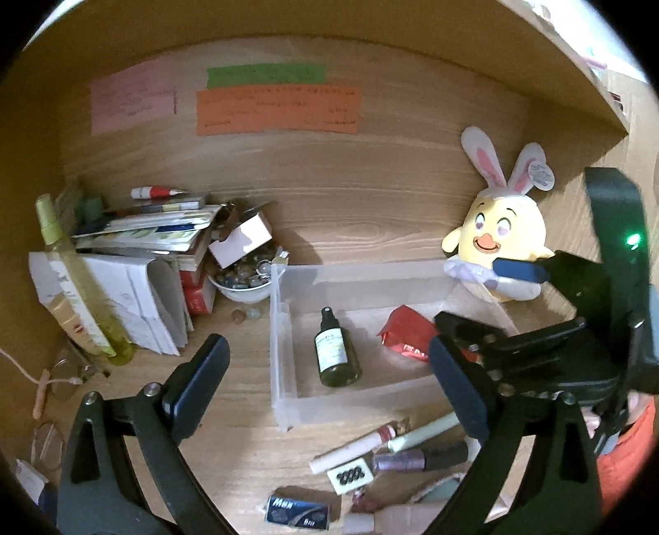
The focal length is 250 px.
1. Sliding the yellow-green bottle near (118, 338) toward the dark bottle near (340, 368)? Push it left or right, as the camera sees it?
right
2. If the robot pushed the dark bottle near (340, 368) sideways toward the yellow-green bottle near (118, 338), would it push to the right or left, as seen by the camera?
left
